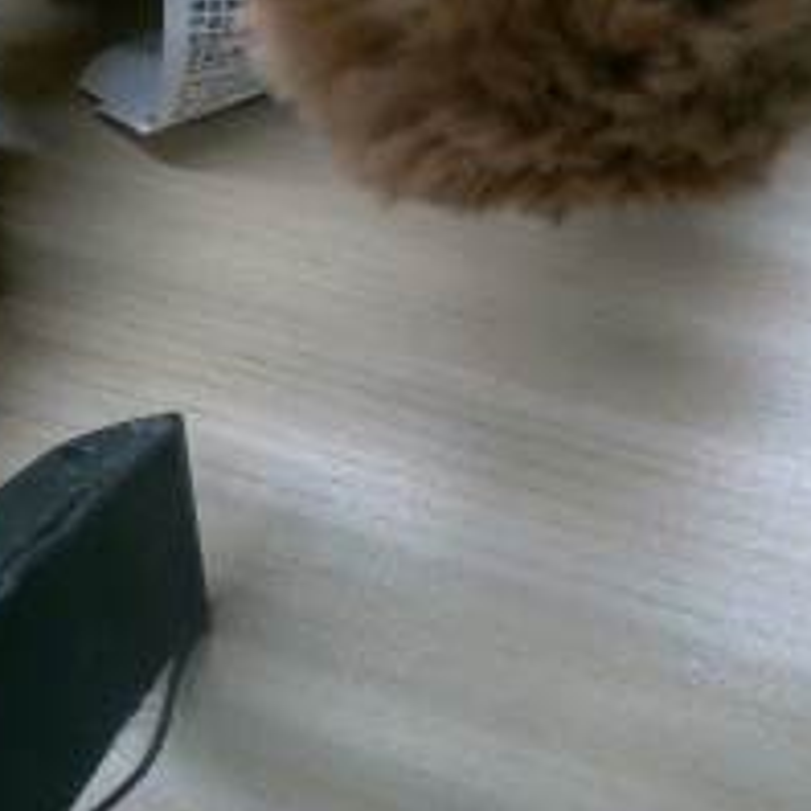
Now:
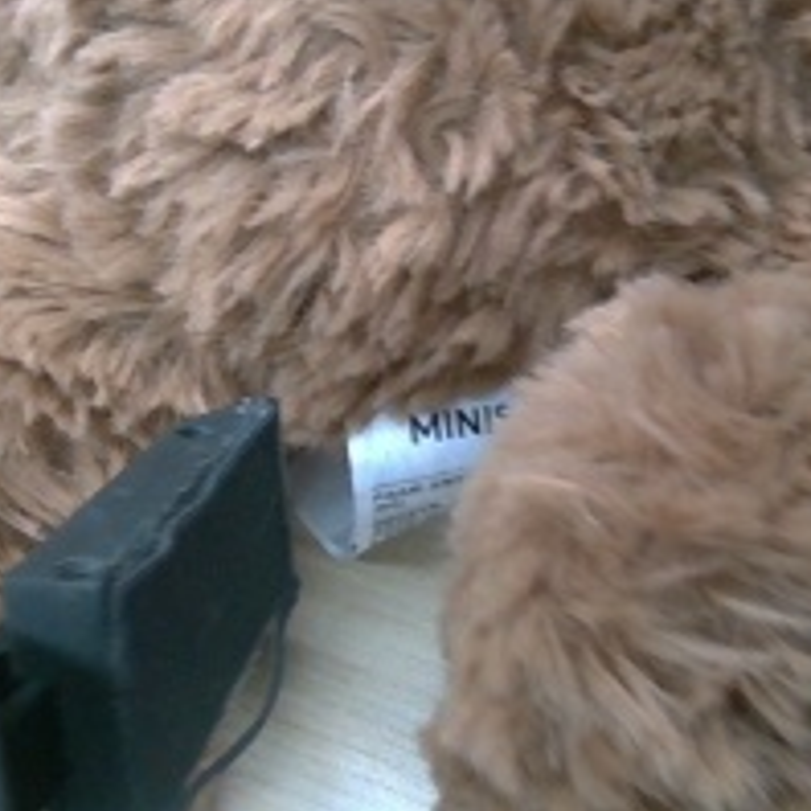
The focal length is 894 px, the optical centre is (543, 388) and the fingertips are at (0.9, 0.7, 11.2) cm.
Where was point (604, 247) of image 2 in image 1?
out of view
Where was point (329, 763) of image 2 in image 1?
[147, 396]
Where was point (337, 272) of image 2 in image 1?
out of view
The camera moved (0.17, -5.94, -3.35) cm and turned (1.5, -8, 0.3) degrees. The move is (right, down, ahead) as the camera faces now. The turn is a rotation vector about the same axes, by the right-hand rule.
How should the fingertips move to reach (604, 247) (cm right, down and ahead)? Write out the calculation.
Same point in image 1: out of view, so can't triangulate
Estimated depth ≈ 12.5 cm
Right of the camera = (x − centre x) × depth ÷ focal length = (604 − 543) × 12.5 ÷ 894 = 0.9 cm
Down from the camera = (y − centre y) × depth ÷ focal length = (247 − 388) × 12.5 ÷ 894 = -2.0 cm
Offset = (right, down, depth) − fingertips = (0.9, -2.0, 12.5) − (0.9, 0.7, 11.2) = (0.0, -2.7, 1.3) cm
Would closing now pinch that exact spot? no
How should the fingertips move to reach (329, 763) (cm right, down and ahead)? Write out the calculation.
Same point in image 1: (147, 396)
Lens distortion: small
Without the rotation = (147, 396) rotated by (-1.5, 8, -0.3) degrees = (288, 420)
Parallax in y = 420 − 763 = -343 px
Pixels from centre = 420 − 388 = 32 px
Depth = (focal length × move down − pixels from centre × move ahead) ÷ parallax = (894 × (-5.94) − 32 × (-3.35)) ÷ (-343) = (-5310.36 − (-107.2)) ÷ (-343) = -5203.16 ÷ (-343) = 15.2 cm
Right of the camera = (x − centre x) × depth ÷ focal length = (329 − 543) × 15.2 ÷ 894 = -3.6 cm
Down from the camera = (y − centre y) × depth ÷ focal length = (763 − 388) × 15.2 ÷ 894 = 6.4 cm
Offset = (right, down, depth) − fingertips = (-3.6, 6.4, 15.2) − (0.9, 0.7, 11.2) = (-4.5, 5.7, 4.0) cm
Would closing now pinch that exact spot? no
